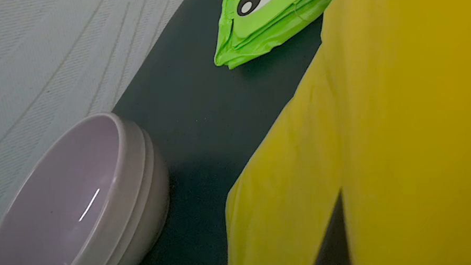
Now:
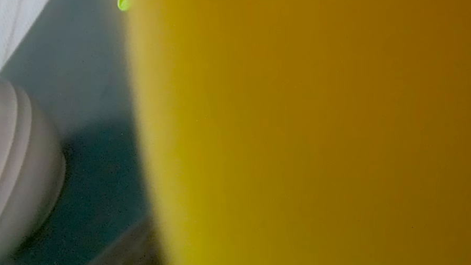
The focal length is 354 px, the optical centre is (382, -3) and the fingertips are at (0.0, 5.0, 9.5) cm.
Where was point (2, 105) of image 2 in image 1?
[136, 145]
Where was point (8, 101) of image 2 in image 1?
[139, 142]
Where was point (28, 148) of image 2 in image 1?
[151, 181]
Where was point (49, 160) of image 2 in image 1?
[162, 192]
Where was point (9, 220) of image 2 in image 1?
[135, 243]
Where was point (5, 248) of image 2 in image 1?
out of view
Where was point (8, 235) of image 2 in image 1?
[130, 259]
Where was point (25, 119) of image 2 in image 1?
[149, 157]
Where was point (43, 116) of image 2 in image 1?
[160, 154]
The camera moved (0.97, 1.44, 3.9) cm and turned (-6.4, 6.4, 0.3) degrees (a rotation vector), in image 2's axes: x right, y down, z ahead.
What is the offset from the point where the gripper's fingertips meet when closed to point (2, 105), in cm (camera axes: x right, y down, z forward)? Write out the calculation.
Same point in image 1: (136, 145)
Lens distortion: small
With the camera's turn undone = (136, 145) rotated by (6.4, -6.4, -0.3) degrees = (85, 113)
Parallax in x = 85 − 2 = 83 px
Pixels from centre = 85 − 382 = -297 px
Depth = (focal length × move right − pixels from centre × move ahead) / parallax = (354 × 0.97 − (-297) × 3.9) / 83 = (343.38 − (-1158.3)) / 83 = 1501.68 / 83 = 18.1 cm
Right of the camera ≈ -19.5 cm
Down from the camera ≈ 5.2 cm
Offset = (right, down, depth) − fingertips = (-19.5, 5.2, 18.1) − (0.0, 5.0, 9.5) = (-19.5, 0.2, 8.6) cm
Between the fingers? no
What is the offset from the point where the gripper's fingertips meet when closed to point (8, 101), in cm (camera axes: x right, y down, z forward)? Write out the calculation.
Same point in image 1: (139, 142)
Lens distortion: small
With the camera's turn undone = (139, 142) rotated by (6.4, -6.4, -0.3) degrees = (88, 109)
Parallax in x = 88 − 8 = 80 px
Pixels from centre = 88 − 382 = -294 px
Depth = (focal length × move right − pixels from centre × move ahead) / parallax = (354 × 0.97 − (-294) × 3.9) / 80 = (343.38 − (-1146.6)) / 80 = 1489.98 / 80 = 18.6 cm
Right of the camera ≈ -19.7 cm
Down from the camera ≈ 5.2 cm
Offset = (right, down, depth) − fingertips = (-19.7, 5.2, 18.6) − (0.0, 5.0, 9.5) = (-19.7, 0.2, 9.1) cm
Between the fingers? no
